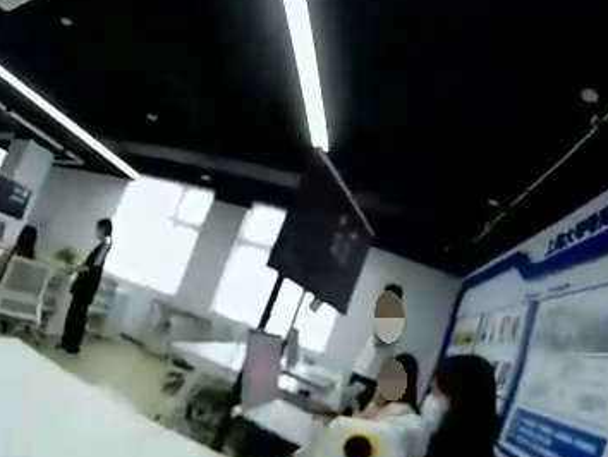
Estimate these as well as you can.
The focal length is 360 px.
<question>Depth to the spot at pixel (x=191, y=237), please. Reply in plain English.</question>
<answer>Depth: 5.18 metres.</answer>
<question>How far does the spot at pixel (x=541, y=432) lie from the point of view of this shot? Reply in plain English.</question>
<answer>About 1.44 metres.</answer>
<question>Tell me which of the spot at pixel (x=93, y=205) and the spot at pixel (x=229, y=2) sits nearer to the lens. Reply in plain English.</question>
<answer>Looks like the spot at pixel (x=229, y=2).</answer>
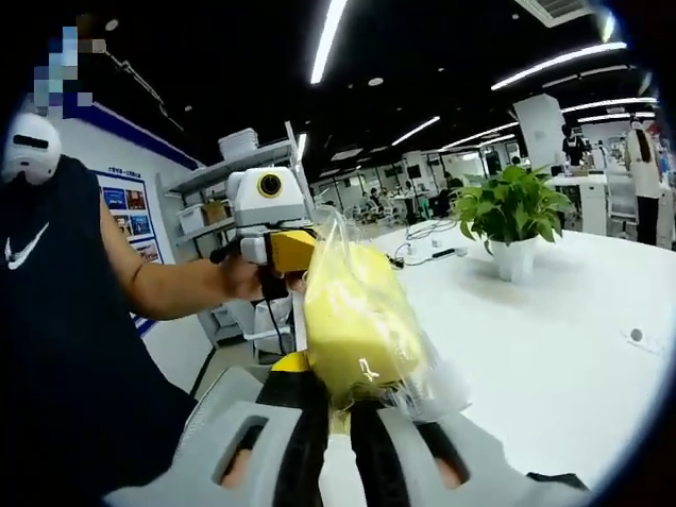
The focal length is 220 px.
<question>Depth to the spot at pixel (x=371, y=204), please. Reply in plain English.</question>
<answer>Depth: 5.54 metres.</answer>
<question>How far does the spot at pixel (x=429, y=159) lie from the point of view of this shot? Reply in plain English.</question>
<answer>About 5.05 metres.</answer>
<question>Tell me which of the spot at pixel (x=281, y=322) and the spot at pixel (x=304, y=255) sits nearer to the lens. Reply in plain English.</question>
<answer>Looks like the spot at pixel (x=304, y=255).</answer>
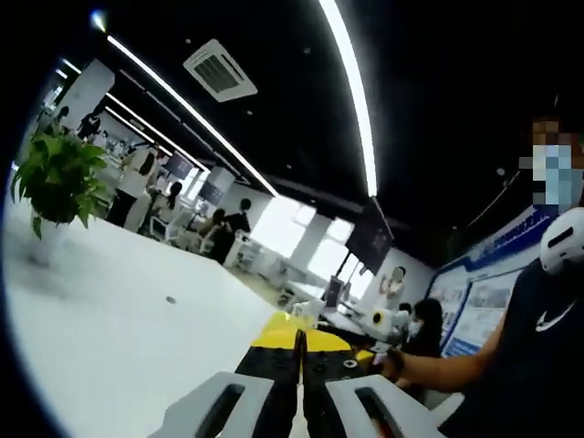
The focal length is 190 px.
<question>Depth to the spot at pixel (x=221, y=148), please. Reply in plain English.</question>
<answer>Depth: 4.97 metres.</answer>
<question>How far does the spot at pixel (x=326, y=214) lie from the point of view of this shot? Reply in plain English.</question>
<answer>About 5.57 metres.</answer>
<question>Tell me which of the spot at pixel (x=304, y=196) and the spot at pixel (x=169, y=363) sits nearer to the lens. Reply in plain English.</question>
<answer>Looks like the spot at pixel (x=169, y=363).</answer>
